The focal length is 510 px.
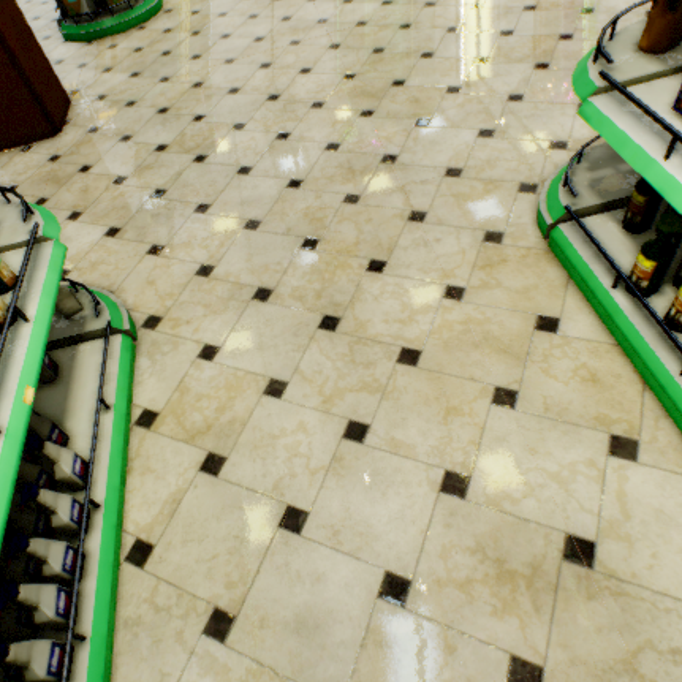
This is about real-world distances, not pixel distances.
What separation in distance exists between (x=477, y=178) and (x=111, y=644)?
9.61ft

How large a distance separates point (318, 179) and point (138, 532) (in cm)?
236

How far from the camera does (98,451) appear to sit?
2.04m

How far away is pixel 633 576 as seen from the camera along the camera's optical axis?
66.1 inches

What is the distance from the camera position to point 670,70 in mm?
2132

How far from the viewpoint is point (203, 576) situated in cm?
182

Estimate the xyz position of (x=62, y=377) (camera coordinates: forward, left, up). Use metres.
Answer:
(2.33, 1.35, -0.18)

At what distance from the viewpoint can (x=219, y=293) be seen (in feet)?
9.08

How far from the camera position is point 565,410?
81.7 inches

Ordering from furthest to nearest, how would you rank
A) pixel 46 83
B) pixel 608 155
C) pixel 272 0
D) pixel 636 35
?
1. pixel 272 0
2. pixel 46 83
3. pixel 608 155
4. pixel 636 35

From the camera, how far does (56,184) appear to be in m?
3.80

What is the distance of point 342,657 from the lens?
1.61m

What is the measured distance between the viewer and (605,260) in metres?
2.34

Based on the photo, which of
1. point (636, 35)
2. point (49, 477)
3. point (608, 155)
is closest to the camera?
point (49, 477)

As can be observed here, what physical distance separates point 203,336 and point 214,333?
2.4 inches

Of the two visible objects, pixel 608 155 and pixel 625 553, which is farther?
pixel 608 155

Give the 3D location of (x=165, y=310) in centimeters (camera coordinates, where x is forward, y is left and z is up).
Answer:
(274, 98, 16)

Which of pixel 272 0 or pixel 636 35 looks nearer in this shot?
pixel 636 35

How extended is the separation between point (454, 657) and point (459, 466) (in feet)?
2.13

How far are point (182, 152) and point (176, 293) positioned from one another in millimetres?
1537

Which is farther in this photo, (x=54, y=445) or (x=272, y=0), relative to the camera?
(x=272, y=0)

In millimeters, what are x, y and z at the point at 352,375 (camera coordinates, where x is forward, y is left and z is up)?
(2307, -40, -163)

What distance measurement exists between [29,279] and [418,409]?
1.64 m
